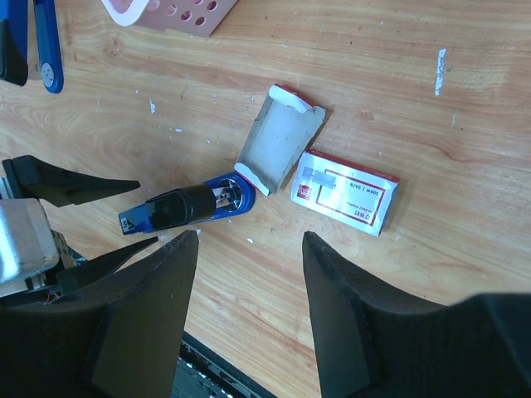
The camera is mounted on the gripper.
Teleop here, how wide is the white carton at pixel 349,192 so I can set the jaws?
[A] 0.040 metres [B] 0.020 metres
[A] 0.040 metres

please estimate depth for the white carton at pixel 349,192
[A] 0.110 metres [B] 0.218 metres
[B] 0.218 metres

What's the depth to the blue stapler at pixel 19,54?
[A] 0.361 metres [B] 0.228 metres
[A] 0.361 metres

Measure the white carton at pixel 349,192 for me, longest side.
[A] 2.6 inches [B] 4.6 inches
[A] 2.6 inches

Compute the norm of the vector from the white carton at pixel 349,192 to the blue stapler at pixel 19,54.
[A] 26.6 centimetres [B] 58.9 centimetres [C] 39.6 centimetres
[C] 39.6 centimetres

